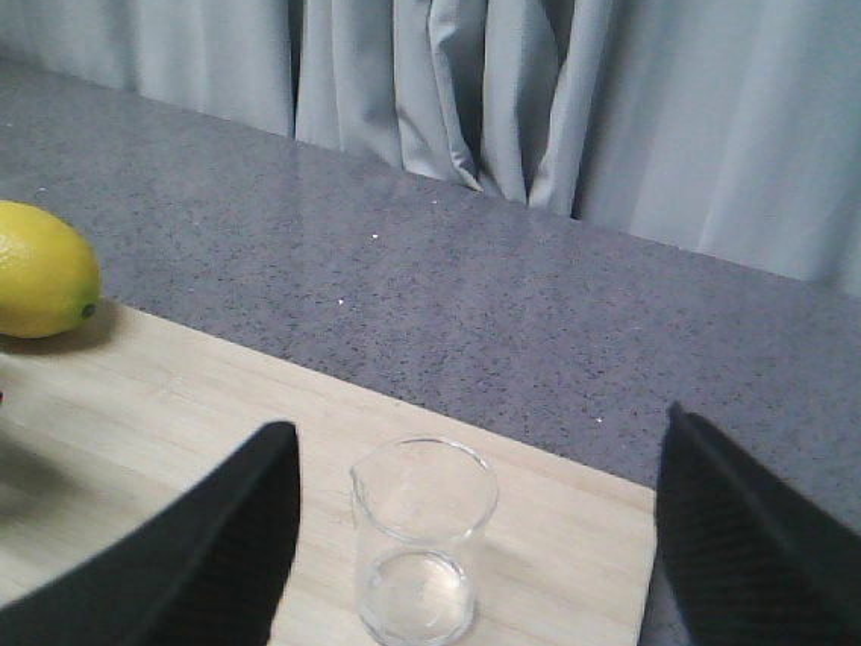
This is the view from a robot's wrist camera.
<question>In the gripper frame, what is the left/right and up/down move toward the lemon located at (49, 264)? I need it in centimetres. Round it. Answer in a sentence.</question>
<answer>It's 21 cm left and 5 cm down in the gripper's frame.</answer>
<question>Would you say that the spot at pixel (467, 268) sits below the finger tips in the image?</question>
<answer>No.</answer>
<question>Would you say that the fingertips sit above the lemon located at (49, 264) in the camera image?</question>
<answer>No.</answer>
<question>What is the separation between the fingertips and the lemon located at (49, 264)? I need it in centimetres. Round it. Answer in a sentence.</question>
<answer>From the end effector fingertips to the lemon located at (49, 264) it is 33 cm.</answer>
